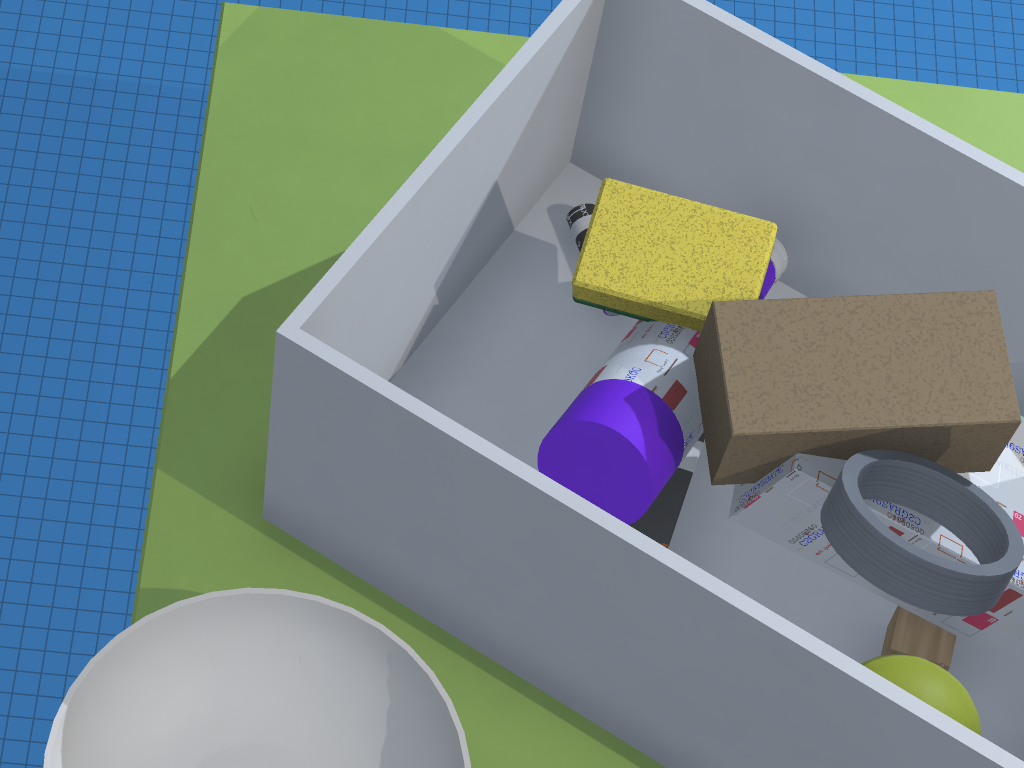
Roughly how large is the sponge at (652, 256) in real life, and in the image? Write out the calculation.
Actual span: about 9.0 cm
Endpoints: (585, 238), (761, 285)
Apparent span = sqrt((761 - 585)^2 + (285 - 238)^2) = 182 px
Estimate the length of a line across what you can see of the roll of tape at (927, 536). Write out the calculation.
Actual span: about 8.9 cm
Endpoints: (835, 482), (1007, 583)
Apparent span = sqrt((1007 - 835)^2 + (583 - 482)^2) = 199 px
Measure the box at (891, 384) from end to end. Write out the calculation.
Actual span: about 14.9 cm
Endpoints: (699, 394), (1012, 378)
Apparent span = sqrt((1012 - 699)^2 + (394 - 378)^2) = 313 px
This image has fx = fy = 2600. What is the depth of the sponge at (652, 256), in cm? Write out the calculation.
Distance from the camera = focal length * actual span / apparent span = 2600 * 9.0 / 182 = 128.6 cm
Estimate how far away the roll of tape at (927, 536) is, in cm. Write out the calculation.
Distance from the camera = focal length * actual span / apparent span = 2600 * 8.9 / 199 = 116.3 cm
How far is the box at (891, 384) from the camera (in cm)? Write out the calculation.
Distance from the camera = focal length * actual span / apparent span = 2600 * 14.9 / 313 = 123.8 cm
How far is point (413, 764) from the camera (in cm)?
124.4
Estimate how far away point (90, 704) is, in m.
1.224
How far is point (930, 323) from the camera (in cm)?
123.5
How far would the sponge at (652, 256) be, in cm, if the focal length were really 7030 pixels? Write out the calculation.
Distance from the camera = focal length * actual span / apparent span = 7030 * 9.0 / 182 = 347.6 cm
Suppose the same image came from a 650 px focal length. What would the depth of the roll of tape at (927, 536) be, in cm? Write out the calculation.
Distance from the camera = focal length * actual span / apparent span = 650 * 8.9 / 199 = 29.1 cm
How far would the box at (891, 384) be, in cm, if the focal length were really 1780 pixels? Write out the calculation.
Distance from the camera = focal length * actual span / apparent span = 1780 * 14.9 / 313 = 84.7 cm
